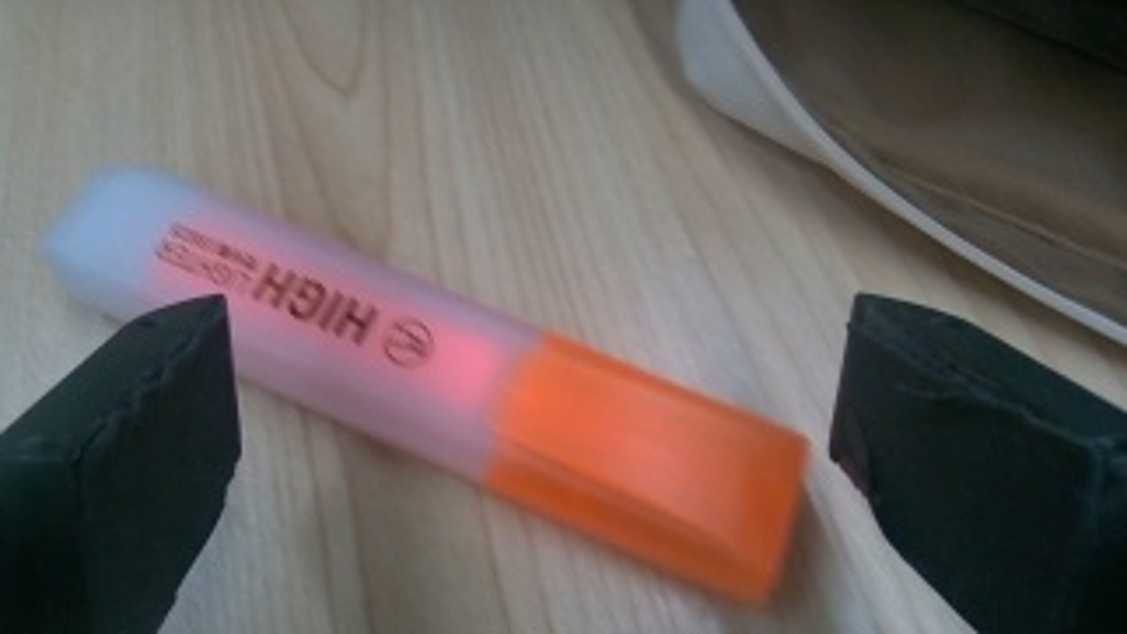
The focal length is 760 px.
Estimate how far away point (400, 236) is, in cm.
13.3
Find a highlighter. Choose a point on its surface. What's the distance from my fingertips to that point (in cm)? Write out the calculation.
Where the fingertips would meet: at (527, 334), depth ≈ 11.2 cm
Highlighter: at (645, 464), depth ≈ 9.9 cm
Ahead = object depth - fingertip depth = 9.9 - 11.2 = -1.3 cm
Right of the fingertips ≈ 1.4 cm
Down from the fingertips ≈ 1.6 cm
Distance = sqrt(ahead^2 + right^2 + down^2) = sqrt((-1.3)^2 + 1.4^2 + 1.6^2) = 2.5 cm
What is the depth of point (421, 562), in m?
0.108
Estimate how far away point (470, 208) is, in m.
0.135
